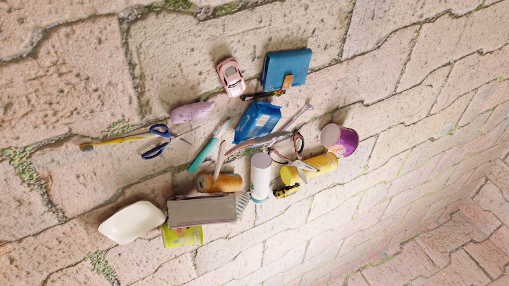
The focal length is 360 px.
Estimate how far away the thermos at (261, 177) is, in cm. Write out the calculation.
Edge pixels: (261, 152), (260, 203)
Real size across the view: about 17.4 cm
Apparent size = sqrt((261 - 260)^2 + (203 - 152)^2) = 51 px
Distance from the camera = focal length * real size / apparent size = 360 * 17.4 / 51 = 122.8 cm
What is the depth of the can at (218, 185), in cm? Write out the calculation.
Edge pixels: (195, 183), (242, 182)
Real size across the view: about 14.7 cm
Apparent size = sqrt((242 - 195)^2 + (183 - 182)^2) = 47 px
Distance from the camera = focal length * real size / apparent size = 360 * 14.7 / 47 = 112.6 cm
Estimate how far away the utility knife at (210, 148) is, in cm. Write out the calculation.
Edge pixels: (231, 118), (189, 172)
Real size across the view: about 19.3 cm
Apparent size = sqrt((231 - 189)^2 + (172 - 118)^2) = 68 px
Distance from the camera = focal length * real size / apparent size = 360 * 19.3 / 68 = 102.2 cm
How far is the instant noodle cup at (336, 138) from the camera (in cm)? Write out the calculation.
Edge pixels: (319, 140), (359, 140)
Real size across the view: about 13.4 cm
Apparent size = 359 - 319 = 40 px
Distance from the camera = focal length * real size / apparent size = 360 * 13.4 / 40 = 120.6 cm
